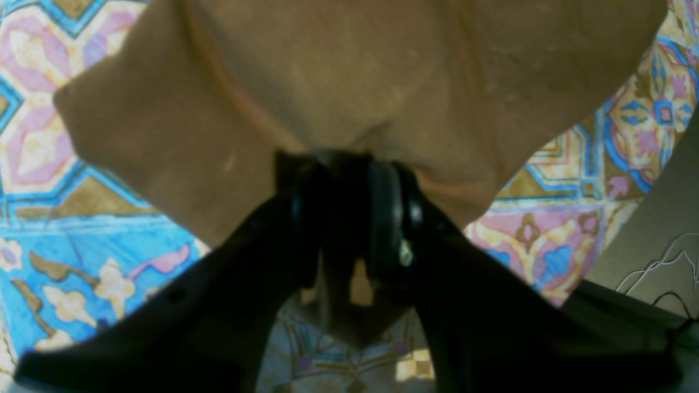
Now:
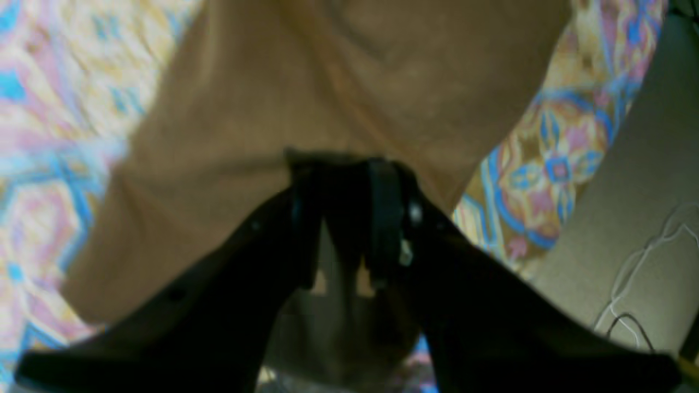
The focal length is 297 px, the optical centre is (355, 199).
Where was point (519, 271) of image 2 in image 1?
[615, 210]
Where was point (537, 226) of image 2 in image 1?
[640, 167]
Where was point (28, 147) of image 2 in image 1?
out of view
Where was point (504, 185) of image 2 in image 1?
[614, 116]
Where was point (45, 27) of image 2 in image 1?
out of view
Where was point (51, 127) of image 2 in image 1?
out of view
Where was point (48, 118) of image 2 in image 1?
out of view
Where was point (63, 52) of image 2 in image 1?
out of view
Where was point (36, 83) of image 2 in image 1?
out of view
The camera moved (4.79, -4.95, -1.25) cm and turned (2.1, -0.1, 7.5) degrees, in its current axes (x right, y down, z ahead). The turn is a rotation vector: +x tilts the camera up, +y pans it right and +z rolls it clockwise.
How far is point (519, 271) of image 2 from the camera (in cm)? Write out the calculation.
In image 1: (615, 210)
Lens distortion: small
Without the rotation = (615, 210) rotated by (-2.1, 0.1, -7.5) degrees = (616, 187)
Shift in x = 616 - 519 = 97 px
Pixels from centre = 616 - 355 = 261 px
Depth = (focal length · move right - pixels from centre · move ahead) / shift = (297 · 4.79 - 261 · (-1.25)) / 97 = (1422.63 - (-326.25)) / 97 = 1748.88 / 97 = 18.0 cm
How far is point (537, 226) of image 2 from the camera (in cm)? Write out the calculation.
In image 1: (640, 167)
Lens distortion: small
Without the rotation = (640, 167) rotated by (-2.1, 0.1, -7.5) degrees = (634, 141)
Shift in x = 634 - 537 = 97 px
Pixels from centre = 634 - 355 = 279 px
Depth = (focal length · move right - pixels from centre · move ahead) / shift = (297 · 4.79 - 279 · (-1.25)) / 97 = (1422.63 - (-348.75)) / 97 = 1771.38 / 97 = 18.3 cm
